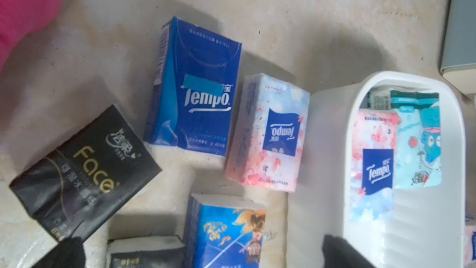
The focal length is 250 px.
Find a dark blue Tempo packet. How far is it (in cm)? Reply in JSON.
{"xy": [193, 86], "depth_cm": 15.5}
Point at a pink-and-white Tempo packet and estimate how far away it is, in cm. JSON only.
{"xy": [267, 134], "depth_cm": 17.8}
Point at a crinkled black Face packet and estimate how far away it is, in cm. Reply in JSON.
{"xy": [85, 170], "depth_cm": 13.3}
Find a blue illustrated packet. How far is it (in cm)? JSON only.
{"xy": [223, 263], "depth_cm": 16.2}
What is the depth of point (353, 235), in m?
0.255
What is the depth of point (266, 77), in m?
0.181
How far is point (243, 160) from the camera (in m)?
0.179
